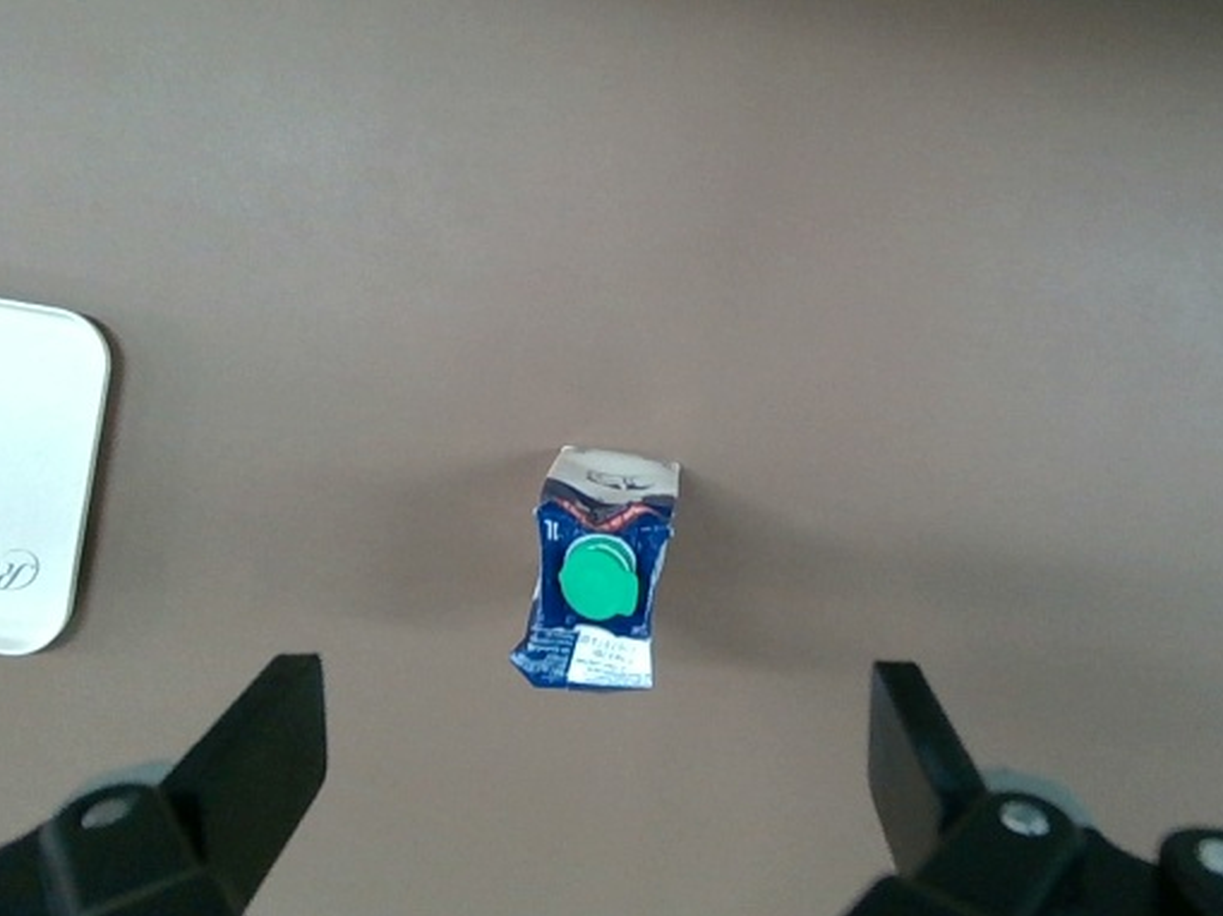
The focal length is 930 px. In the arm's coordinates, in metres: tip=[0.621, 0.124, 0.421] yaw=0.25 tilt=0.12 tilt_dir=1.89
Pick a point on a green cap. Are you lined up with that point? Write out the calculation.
Green cap: pixel (600, 583)
Going straight down, the gripper lands at: (651, 447)
Error right in the picture: about -0.020 m
Error up in the picture: about -0.040 m
Picture right, in the arm's axes = (cos(yaw), sin(yaw)) = (cos(0.25), sin(0.25)) = (0.969, 0.247)
Picture up, in the arm's axes = (-sin(yaw), cos(yaw)) = (-0.247, 0.969)
Move = error right * picture right + error up * picture up = -0.020 * (0.969, 0.247) + (-0.040) * (-0.247, 0.969) = (-0.010, -0.044) m
Target = tip + move = (0.621, 0.124) + (-0.010, -0.044) = (0.611, 0.080) m
Distance to move = sqrt((-0.010)^2 + (-0.044)^2) = 0.045 m
Lined up (within 0.02 m)? 0.045 >= 0.02, so no
